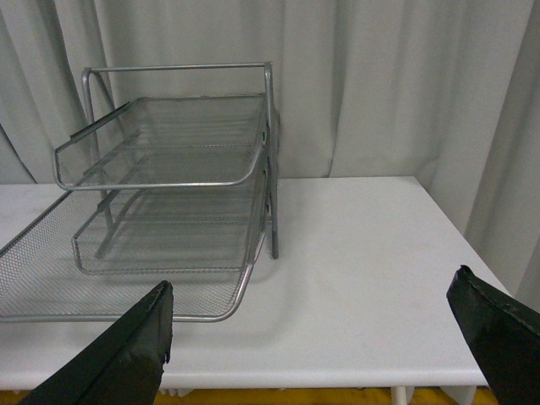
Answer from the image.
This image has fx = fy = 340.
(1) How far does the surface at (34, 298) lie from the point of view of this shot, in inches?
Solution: 13.1 inches from the camera.
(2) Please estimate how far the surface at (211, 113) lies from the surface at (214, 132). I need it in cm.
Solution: About 3.7 centimeters.
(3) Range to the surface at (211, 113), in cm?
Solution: 65.7 centimeters, roughly.
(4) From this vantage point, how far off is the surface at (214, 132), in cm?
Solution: The surface at (214, 132) sits about 67.5 centimeters away.
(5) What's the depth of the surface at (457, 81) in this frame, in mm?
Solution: 645 millimeters.
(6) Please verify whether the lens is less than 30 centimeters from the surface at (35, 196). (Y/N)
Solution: N.
